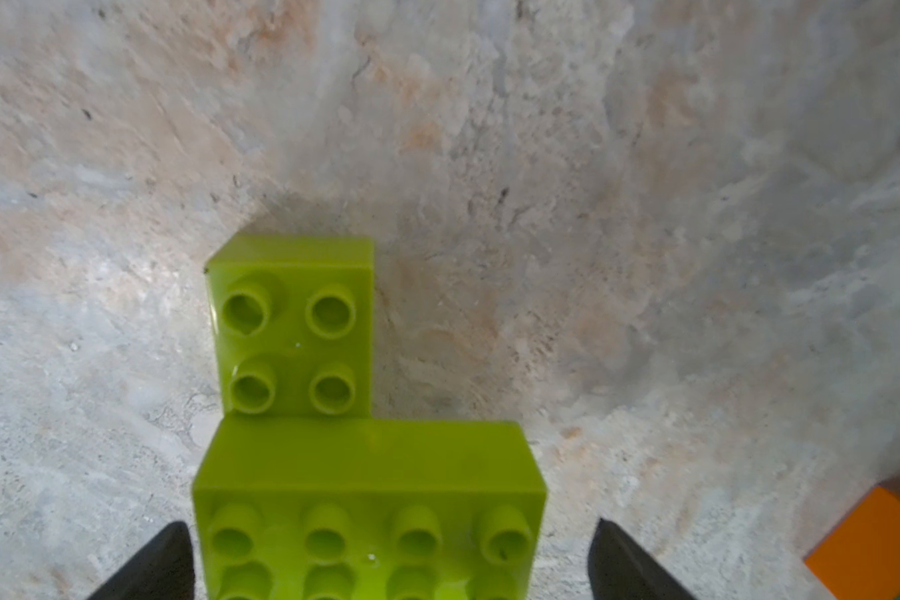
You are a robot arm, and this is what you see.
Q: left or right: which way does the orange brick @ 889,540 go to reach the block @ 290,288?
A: left
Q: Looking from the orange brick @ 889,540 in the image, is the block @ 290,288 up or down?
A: up
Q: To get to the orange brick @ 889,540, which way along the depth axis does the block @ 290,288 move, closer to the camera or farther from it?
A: farther
